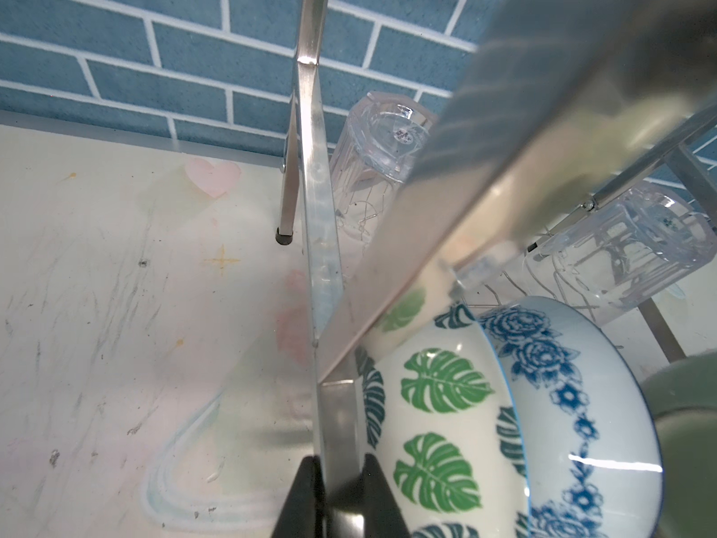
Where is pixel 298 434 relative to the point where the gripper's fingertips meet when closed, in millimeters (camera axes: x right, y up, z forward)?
(-37, -56, 122)

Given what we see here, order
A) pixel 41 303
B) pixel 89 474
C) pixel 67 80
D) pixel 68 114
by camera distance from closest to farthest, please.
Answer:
pixel 89 474 → pixel 41 303 → pixel 67 80 → pixel 68 114

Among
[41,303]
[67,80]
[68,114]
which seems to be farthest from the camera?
[68,114]

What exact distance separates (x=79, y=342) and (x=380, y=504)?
241mm

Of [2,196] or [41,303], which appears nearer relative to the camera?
[41,303]

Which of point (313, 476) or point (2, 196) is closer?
point (313, 476)

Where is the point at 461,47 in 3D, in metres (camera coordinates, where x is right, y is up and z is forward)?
(0.092, 0.188, 0.301)

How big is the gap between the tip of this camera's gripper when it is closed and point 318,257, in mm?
62

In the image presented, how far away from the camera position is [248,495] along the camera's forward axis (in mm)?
185

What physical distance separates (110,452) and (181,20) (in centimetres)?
31.0

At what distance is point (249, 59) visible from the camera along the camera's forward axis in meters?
0.28

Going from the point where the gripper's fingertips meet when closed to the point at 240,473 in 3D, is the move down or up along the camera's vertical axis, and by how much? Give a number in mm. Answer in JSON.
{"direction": "down", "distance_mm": 71}

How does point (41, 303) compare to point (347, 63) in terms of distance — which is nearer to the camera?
point (41, 303)

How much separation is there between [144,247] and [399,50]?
0.918 feet

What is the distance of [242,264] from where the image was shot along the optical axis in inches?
10.44

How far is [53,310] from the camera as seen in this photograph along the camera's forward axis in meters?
0.20

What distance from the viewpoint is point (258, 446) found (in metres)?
0.20

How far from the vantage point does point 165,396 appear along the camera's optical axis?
197mm

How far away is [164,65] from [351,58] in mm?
171

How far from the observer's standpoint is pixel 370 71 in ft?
1.01

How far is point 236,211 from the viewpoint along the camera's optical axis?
11.44 inches

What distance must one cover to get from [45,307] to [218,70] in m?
0.24

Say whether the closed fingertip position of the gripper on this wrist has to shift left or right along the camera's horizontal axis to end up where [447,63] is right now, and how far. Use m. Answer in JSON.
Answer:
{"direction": "right", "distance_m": 0.091}

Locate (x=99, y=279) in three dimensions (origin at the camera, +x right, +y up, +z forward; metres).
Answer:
(-0.203, -0.007, 0.222)

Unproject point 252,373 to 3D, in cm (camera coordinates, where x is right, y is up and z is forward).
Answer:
(-8.2, -7.6, 22.3)

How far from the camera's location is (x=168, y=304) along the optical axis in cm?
22.8

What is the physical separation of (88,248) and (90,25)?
17.1 cm
